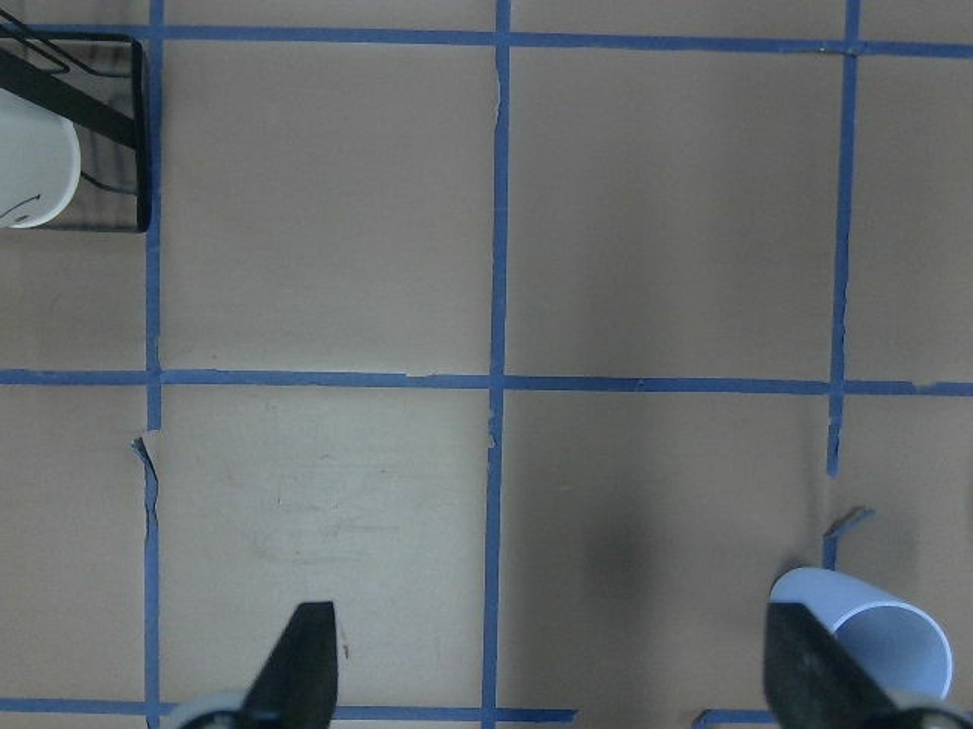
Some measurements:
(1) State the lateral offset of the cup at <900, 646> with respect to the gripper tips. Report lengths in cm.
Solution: 24.0 centimeters right or so.
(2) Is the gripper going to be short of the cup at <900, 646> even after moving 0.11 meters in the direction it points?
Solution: Yep.
